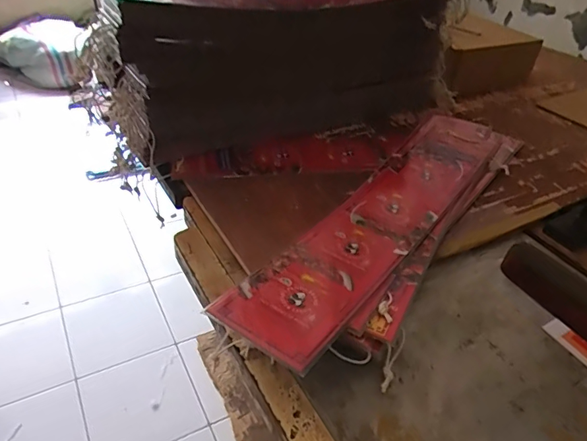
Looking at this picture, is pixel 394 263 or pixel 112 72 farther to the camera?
pixel 112 72

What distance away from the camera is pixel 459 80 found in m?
0.982

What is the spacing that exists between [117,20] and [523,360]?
0.628 meters

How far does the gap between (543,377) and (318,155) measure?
1.423 feet

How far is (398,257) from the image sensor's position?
1.678 ft

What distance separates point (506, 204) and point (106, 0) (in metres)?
0.642

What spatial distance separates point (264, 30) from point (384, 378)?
0.557m

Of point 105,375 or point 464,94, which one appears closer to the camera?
point 464,94

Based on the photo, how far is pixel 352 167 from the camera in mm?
731

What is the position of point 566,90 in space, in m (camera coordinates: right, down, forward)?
(0.646, -0.308, 1.092)

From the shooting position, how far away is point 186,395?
1378mm

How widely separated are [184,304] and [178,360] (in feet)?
0.740

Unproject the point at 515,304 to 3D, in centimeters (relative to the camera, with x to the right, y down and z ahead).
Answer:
(25.5, 9.7, 53.1)

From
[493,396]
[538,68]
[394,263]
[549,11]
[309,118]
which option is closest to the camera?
[493,396]

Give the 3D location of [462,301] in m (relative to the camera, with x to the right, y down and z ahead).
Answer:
(0.193, 0.092, 0.527)

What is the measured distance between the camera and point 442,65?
92.5cm

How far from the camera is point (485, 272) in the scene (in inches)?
22.36

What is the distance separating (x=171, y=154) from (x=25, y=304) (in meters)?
1.305

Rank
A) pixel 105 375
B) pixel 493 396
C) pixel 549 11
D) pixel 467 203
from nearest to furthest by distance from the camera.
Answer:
pixel 493 396 → pixel 467 203 → pixel 105 375 → pixel 549 11

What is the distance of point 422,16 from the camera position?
0.823 m

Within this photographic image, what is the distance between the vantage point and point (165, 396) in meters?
1.374

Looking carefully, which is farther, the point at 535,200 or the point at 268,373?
the point at 535,200

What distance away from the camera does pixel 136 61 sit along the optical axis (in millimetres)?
635
